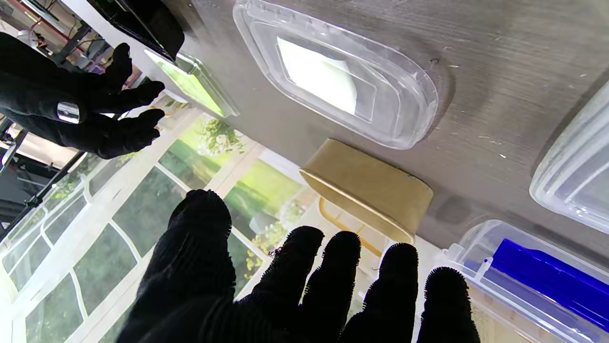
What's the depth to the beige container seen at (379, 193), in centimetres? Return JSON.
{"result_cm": 28.2}
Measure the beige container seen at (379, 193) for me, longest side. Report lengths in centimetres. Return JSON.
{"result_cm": 14.1}
